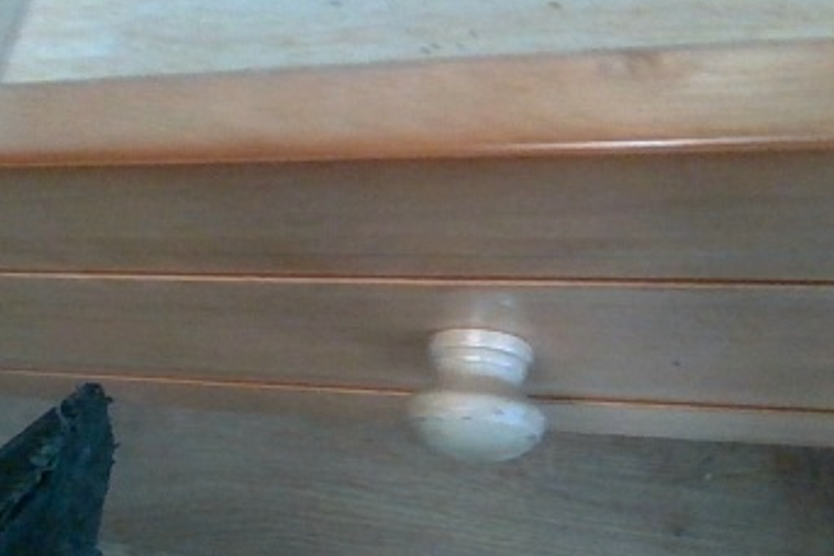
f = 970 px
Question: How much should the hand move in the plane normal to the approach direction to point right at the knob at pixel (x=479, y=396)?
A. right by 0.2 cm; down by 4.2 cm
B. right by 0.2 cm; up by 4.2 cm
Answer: A.

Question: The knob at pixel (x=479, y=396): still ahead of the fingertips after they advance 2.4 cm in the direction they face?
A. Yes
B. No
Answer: A.

